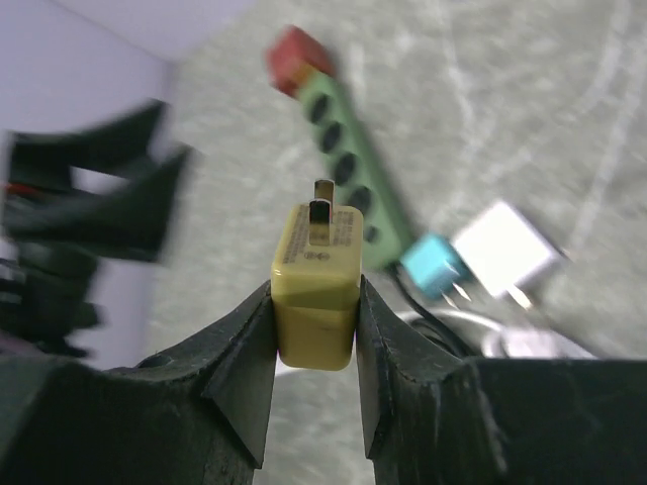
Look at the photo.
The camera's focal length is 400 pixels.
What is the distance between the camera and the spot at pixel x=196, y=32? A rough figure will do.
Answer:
Around 72 centimetres.
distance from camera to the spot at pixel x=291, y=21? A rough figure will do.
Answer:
Its depth is about 55 centimetres.
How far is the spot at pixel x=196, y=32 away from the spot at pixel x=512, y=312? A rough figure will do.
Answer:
About 72 centimetres apart.
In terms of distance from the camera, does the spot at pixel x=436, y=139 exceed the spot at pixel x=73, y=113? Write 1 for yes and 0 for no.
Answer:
0
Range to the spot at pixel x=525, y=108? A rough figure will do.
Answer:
32 centimetres.
